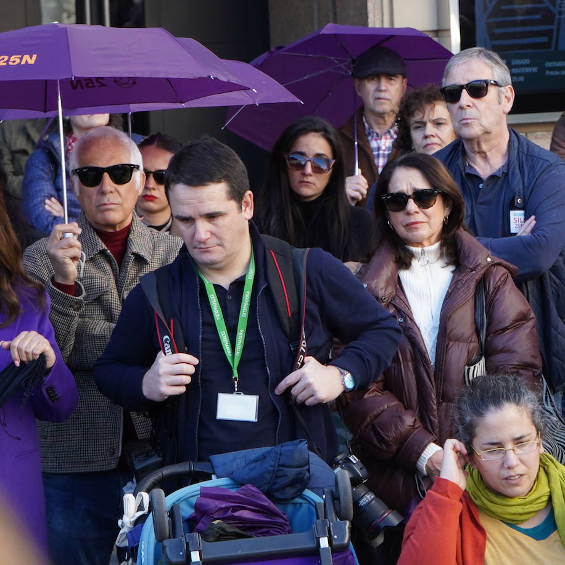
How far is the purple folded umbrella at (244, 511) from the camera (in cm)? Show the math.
Edge pixels: (186, 519), (287, 519)
Physical size ≈ 28.8 cm
Size in pixels = 287 - 186 = 101 px
Focal length ≈ 2310 px
Distance from the camera = focal length · physical size / size in pixels = 2310 · 28.8 / 101 = 658.7 cm
